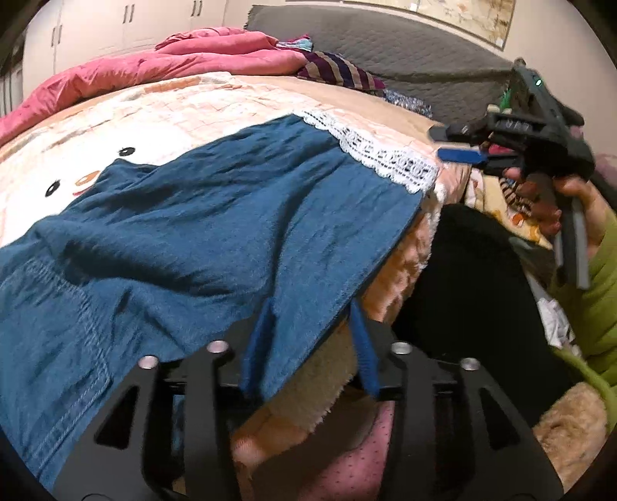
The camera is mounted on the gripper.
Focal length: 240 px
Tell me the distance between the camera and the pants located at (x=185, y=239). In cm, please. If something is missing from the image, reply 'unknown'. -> 12.7
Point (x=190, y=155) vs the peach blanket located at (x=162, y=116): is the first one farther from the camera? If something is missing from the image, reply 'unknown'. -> no
